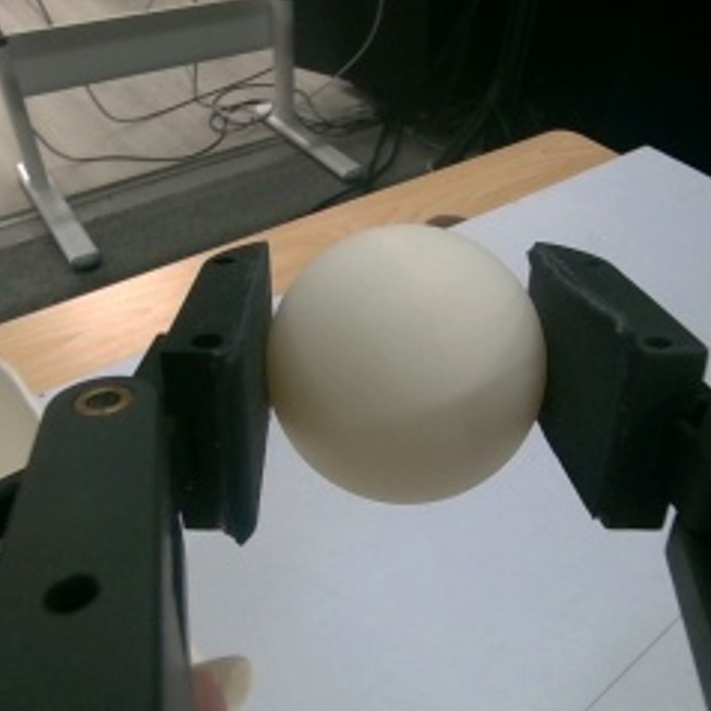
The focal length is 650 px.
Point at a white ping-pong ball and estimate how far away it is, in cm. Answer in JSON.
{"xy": [404, 354], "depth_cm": 9.7}
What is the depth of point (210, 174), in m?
1.847
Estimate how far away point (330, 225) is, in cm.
55.7
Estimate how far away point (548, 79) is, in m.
1.558
